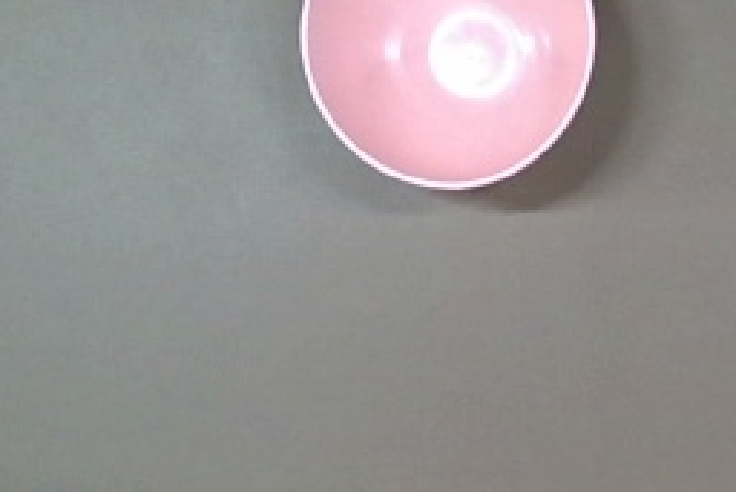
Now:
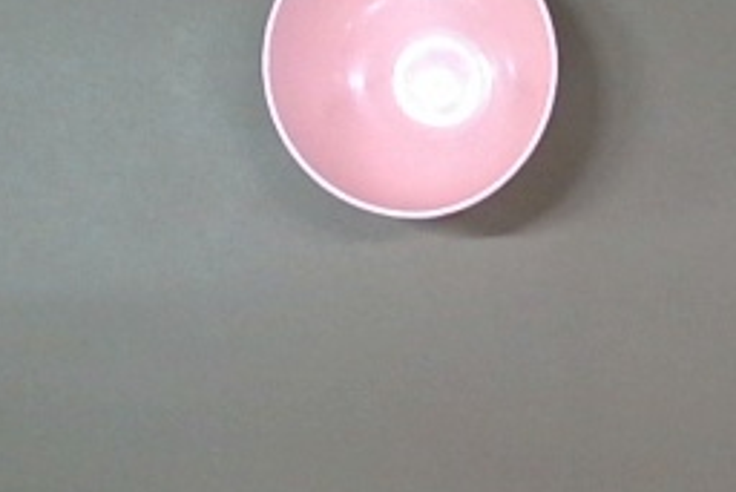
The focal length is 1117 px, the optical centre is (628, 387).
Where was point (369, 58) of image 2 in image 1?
[405, 29]
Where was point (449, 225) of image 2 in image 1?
[482, 198]
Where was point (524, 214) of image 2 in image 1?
[557, 189]
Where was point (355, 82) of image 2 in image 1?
[391, 52]
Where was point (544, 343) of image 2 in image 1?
[573, 319]
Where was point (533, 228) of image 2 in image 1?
[565, 204]
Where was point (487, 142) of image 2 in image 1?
[522, 115]
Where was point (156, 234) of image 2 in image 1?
[187, 201]
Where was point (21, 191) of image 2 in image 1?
[52, 155]
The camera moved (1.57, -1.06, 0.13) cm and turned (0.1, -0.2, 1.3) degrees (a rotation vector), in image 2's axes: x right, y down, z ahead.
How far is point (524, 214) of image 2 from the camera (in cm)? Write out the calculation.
Match in image 1: (557, 189)
Lens distortion: small
Without the rotation = (557, 189) rotated by (-0.1, 0.2, -1.3) degrees = (556, 193)
Disparity in x = 556 - 524 = 32 px
Pixels from centre = 556 - 628 = -72 px
Depth = (focal length * move right - pixels from centre * move ahead) / disparity = (1117 * 1.57 - (-72) * 0.13) / 32 = (1753.69 - (-9.36)) / 32 = 1763.05 / 32 = 55.1 cm
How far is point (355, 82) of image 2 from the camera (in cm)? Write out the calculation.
Match in image 1: (391, 52)
Lens distortion: small
Without the rotation = (391, 52) rotated by (-0.1, 0.2, -1.3) degrees = (388, 60)
Disparity in x = 388 - 355 = 33 px
Pixels from centre = 388 - 628 = -240 px
Depth = (focal length * move right - pixels from centre * move ahead) / disparity = (1117 * 1.57 - (-240) * 0.13) / 33 = (1753.69 - (-31.2)) / 33 = 1784.89 / 33 = 54.1 cm
